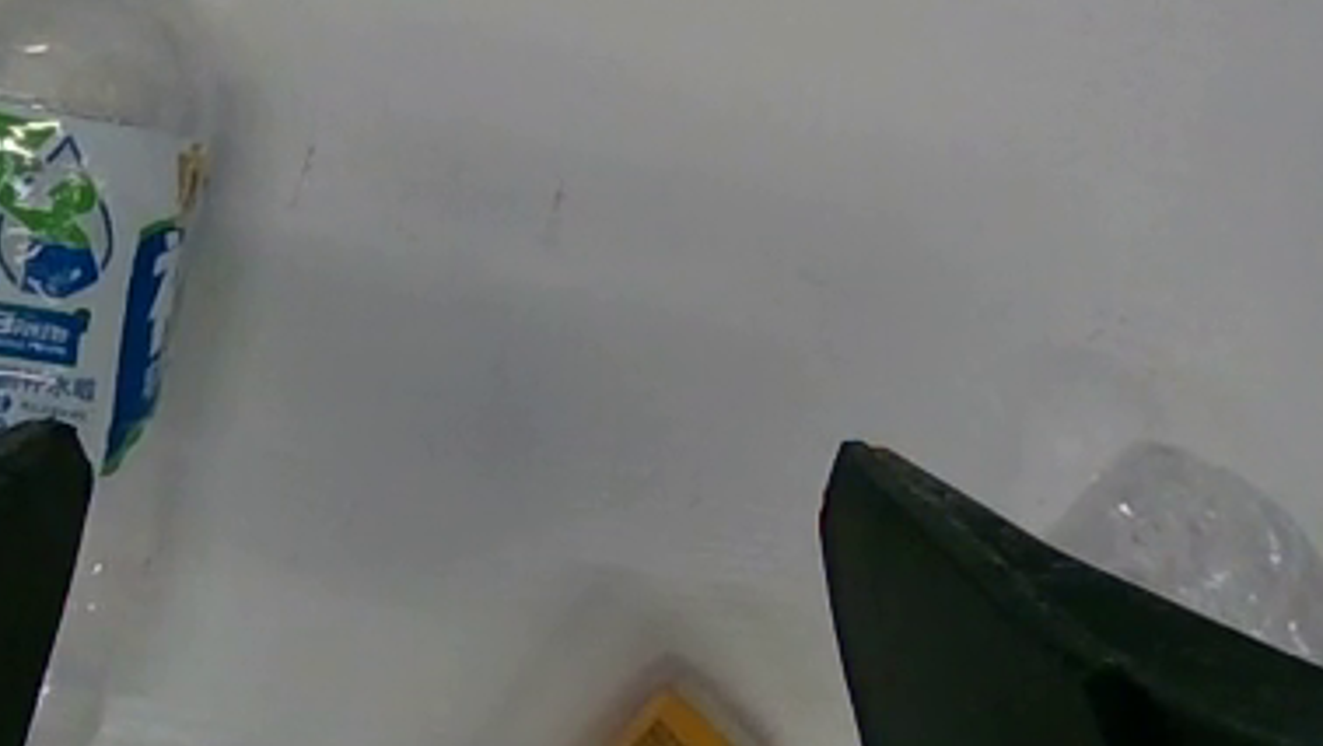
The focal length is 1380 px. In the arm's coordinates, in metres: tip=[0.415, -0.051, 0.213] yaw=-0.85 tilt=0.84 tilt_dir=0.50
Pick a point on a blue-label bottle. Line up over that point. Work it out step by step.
Blue-label bottle: at (19, 239)
Where the gripper would land: (299, 314)
Offset right in the image ≈ -0.058 m
Offset up in the image ≈ 0.020 m
Image right, in the arm's axes = (cos(yaw), sin(yaw)) = (cos(-0.85), sin(-0.85)) = (0.660, -0.751)
Image up, in the arm's axes = (-sin(yaw), cos(yaw)) = (0.751, 0.660)
Move = offset right × image right + offset up × image up = -0.058 × (0.660, -0.751) + 0.020 × (0.751, 0.660) = (-0.023, 0.057) m
New position = tip + move = (0.415, -0.051) + (-0.023, 0.057) = (0.392, 0.006) m
Length of the move = √((-0.023)² + 0.057²) = 0.061 m
Lined up before moving (within 0.02 m)? 0.061 ≥ 0.02, so no
